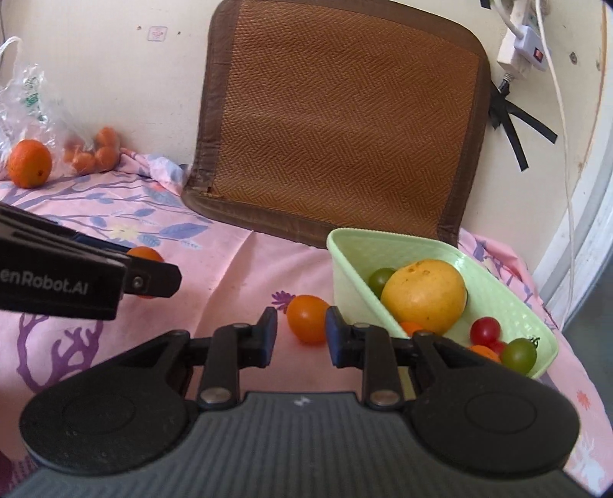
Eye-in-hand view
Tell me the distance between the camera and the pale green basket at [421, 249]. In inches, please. Around 10.5 inches
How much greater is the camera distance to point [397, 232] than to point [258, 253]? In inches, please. Around 4.2 inches
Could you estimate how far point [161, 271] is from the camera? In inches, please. Around 5.0 inches
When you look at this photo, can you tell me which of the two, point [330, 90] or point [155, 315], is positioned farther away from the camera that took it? Point [330, 90]
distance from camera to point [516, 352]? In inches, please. Around 5.8 inches
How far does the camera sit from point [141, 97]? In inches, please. Around 13.6 inches
